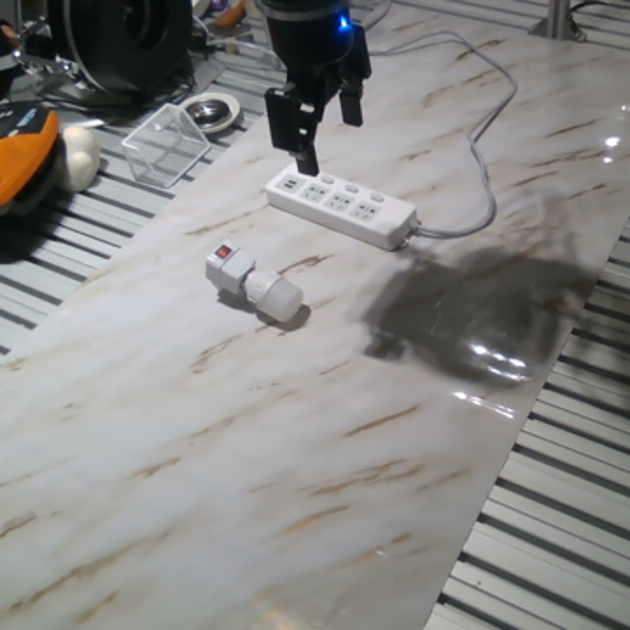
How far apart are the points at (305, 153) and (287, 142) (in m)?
0.030
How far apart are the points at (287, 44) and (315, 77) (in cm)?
4.5
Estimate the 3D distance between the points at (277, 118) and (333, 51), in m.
0.079
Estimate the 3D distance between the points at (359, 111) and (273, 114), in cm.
13.2
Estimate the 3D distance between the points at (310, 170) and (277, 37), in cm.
13.5
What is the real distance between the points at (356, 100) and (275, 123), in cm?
12.2
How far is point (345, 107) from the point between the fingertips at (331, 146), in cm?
4.7
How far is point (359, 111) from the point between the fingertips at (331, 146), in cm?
4.9
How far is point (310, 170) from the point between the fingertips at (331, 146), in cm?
5.1
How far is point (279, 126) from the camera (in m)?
0.749
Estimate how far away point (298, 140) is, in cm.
75.9
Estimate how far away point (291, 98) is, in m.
0.728
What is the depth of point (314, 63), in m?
0.730
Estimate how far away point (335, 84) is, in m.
0.790
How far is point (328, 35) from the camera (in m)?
0.715
